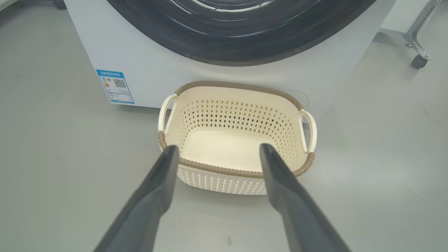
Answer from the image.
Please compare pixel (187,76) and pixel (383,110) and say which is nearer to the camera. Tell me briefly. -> The closer one is pixel (187,76).
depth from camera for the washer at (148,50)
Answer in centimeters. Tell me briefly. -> I'd estimate 42.7 cm.
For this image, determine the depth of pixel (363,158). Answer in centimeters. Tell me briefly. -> It's about 57.5 cm away.
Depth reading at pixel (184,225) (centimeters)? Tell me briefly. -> Looks like 41.6 cm.
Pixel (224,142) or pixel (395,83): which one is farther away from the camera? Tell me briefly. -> I think pixel (395,83).
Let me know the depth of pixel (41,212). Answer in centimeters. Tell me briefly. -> 39.4 cm or so.
